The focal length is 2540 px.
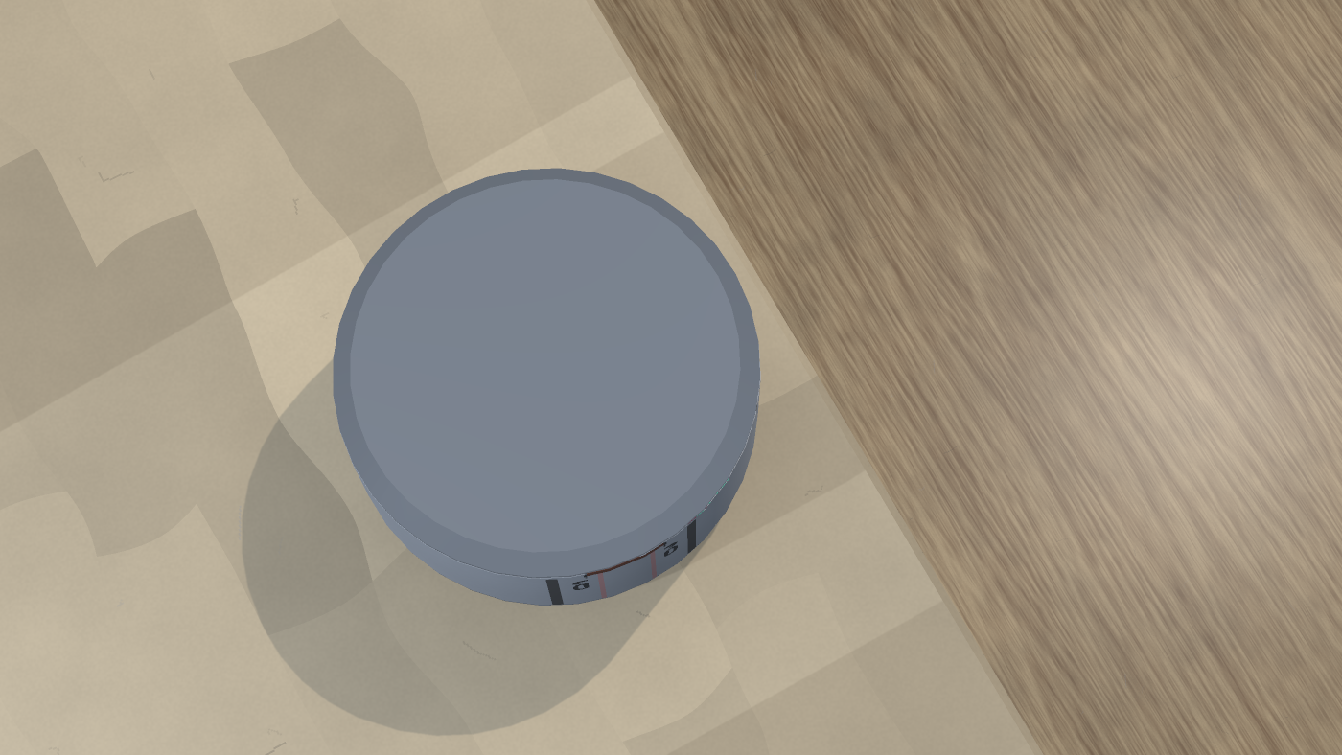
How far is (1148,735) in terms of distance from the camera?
1.35 m

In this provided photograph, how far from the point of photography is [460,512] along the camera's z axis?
1.613ft

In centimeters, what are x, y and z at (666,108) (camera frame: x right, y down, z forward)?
(-0.2, -15.4, 145.5)

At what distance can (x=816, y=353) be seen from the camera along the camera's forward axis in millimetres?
1412

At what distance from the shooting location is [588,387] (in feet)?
1.64

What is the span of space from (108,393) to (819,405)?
150mm

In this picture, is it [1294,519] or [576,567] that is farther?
[1294,519]

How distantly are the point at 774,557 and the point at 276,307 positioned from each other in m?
0.12

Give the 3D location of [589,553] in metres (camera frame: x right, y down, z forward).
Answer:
(-0.016, 0.034, 0.490)

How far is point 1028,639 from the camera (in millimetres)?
1363

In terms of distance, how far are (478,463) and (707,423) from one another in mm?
45

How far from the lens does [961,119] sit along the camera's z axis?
1.45 m

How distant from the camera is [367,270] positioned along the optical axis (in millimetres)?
509

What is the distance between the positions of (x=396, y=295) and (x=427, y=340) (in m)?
0.01

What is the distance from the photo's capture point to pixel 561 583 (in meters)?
0.50

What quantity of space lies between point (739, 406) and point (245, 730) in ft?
0.40

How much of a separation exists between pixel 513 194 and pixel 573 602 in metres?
0.08

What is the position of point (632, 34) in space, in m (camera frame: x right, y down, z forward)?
(-0.022, -0.199, 1.469)

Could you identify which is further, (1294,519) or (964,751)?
(1294,519)

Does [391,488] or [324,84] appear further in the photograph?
[324,84]

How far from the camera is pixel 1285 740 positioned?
1.35 m

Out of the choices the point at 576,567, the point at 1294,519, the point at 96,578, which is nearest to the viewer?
the point at 576,567

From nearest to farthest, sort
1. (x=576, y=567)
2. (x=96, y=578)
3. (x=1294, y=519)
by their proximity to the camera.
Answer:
(x=576, y=567) < (x=96, y=578) < (x=1294, y=519)
